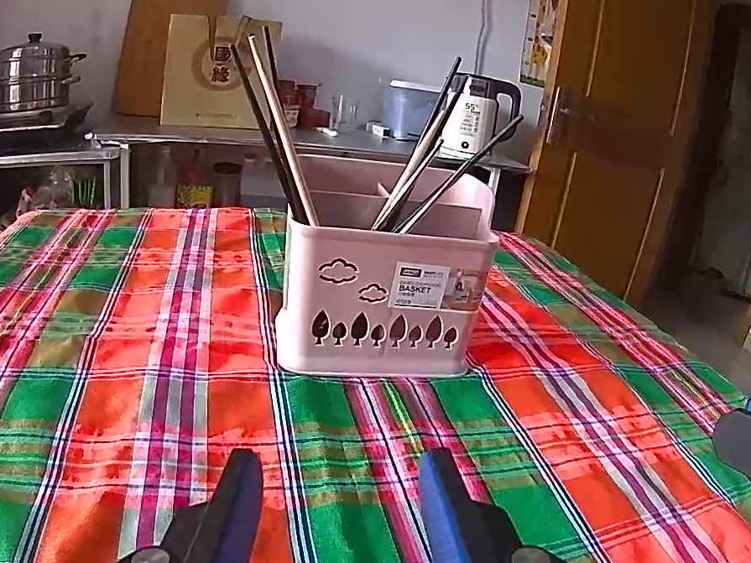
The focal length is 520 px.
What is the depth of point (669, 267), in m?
2.904
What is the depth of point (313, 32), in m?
1.488
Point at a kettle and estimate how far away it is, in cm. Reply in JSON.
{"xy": [469, 129], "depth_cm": 130.3}
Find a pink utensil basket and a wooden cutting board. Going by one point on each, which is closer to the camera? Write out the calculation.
Pink utensil basket: pixel (372, 304), depth ≈ 35.7 cm
Wooden cutting board: pixel (138, 88), depth ≈ 139.6 cm
Comparison: 35.7 < 139.6
Answer: pink utensil basket
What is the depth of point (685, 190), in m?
2.686
